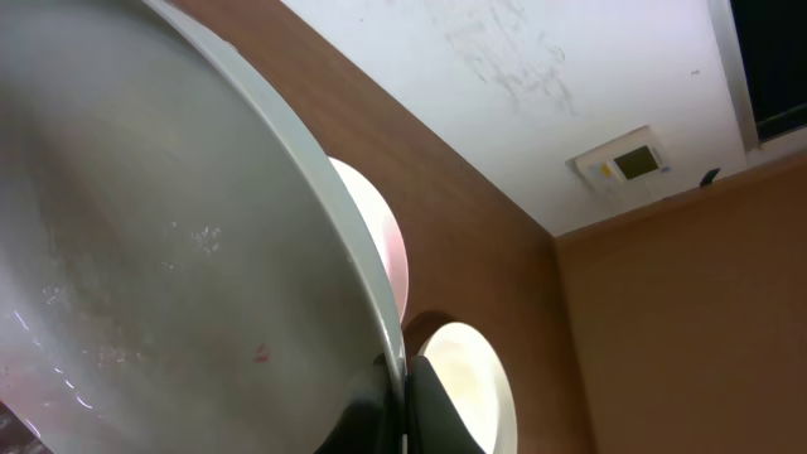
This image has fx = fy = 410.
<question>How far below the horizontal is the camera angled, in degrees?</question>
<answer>approximately 34 degrees</answer>
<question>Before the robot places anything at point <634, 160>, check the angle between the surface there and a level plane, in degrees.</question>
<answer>approximately 89 degrees</answer>
